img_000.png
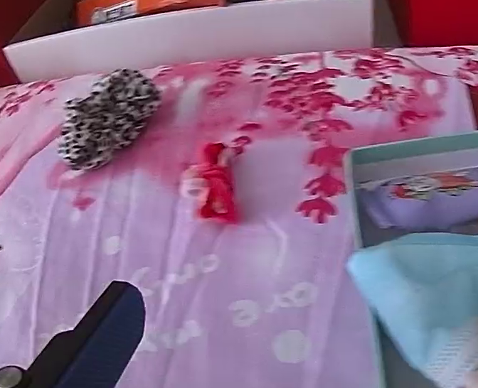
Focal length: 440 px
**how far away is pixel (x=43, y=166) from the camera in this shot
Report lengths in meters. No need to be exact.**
The camera is 0.35 m from pixel (x=43, y=166).

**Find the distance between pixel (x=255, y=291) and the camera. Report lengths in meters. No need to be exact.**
Roughly 0.24 m from the viewpoint.

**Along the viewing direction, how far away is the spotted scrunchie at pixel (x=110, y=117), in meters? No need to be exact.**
Close to 0.33 m.

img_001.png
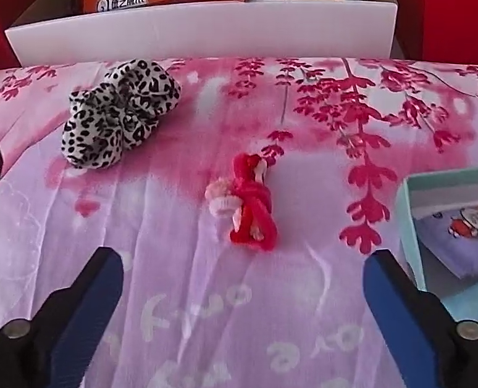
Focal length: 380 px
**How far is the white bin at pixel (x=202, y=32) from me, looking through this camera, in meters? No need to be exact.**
I'd estimate 0.32 m.

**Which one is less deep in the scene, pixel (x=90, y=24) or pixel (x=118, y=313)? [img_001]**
It looks like pixel (x=118, y=313) is nearer.

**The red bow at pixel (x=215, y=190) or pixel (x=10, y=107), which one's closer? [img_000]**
the red bow at pixel (x=215, y=190)

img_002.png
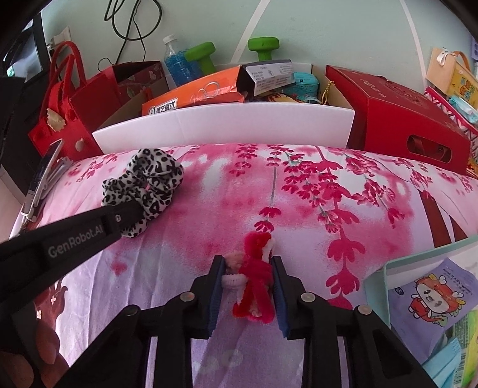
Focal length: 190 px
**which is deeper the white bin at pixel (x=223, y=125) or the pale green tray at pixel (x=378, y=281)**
The white bin, it's more distant.

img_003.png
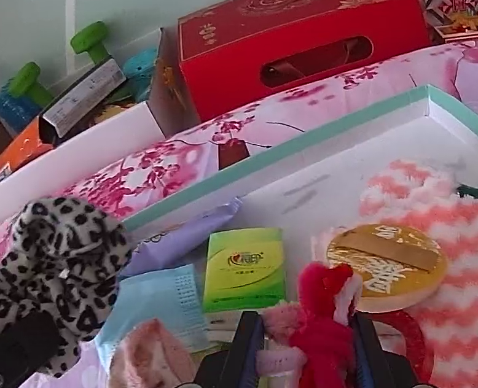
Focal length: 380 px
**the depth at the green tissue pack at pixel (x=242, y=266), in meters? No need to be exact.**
Roughly 0.22 m.

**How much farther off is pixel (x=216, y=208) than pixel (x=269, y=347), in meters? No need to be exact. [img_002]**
Something like 0.07 m.

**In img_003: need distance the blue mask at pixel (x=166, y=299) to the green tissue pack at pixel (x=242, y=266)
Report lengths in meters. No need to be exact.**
Best guess: 0.05 m.

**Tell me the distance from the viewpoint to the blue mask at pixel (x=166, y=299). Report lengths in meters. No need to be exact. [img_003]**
Depth: 0.21 m.

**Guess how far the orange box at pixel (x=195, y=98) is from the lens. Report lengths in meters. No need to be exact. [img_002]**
0.23 m from the camera.

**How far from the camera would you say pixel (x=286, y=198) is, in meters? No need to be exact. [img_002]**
It's 0.16 m away.

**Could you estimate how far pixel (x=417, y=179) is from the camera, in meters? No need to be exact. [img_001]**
About 0.19 m.

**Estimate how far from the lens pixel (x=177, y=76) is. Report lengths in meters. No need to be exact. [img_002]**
Approximately 0.41 m.

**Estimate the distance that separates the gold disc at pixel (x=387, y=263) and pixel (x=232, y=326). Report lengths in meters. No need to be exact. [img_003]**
Around 0.10 m, point to point.

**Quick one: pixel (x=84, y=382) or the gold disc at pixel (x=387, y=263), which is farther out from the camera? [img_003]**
Pixel (x=84, y=382) is further away.

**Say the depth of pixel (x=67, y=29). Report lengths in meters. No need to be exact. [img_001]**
I'd say 0.34 m.

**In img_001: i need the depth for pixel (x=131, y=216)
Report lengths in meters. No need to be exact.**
Somewhere near 0.23 m.

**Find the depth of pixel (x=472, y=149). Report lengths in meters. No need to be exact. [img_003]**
The camera is 0.25 m from pixel (x=472, y=149).

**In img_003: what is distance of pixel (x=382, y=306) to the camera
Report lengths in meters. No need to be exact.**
0.13 m.

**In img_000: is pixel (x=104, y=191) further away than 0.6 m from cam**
No.

